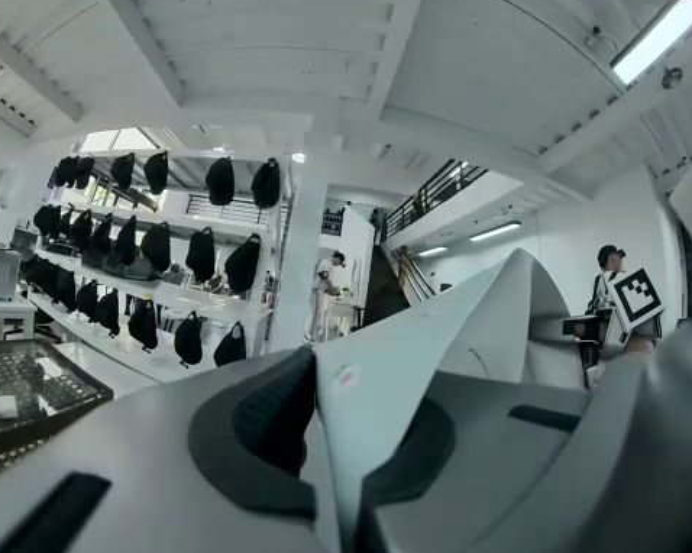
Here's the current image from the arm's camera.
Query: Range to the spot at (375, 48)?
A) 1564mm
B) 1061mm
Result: B
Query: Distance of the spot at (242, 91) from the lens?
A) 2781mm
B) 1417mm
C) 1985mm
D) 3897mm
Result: B
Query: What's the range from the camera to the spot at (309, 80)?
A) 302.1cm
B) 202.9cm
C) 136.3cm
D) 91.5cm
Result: C
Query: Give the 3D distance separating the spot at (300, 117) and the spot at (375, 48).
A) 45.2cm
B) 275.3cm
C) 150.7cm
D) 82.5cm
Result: D
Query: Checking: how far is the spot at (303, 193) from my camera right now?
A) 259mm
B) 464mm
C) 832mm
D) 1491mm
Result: D
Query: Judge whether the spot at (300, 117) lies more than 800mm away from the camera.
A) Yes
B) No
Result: A
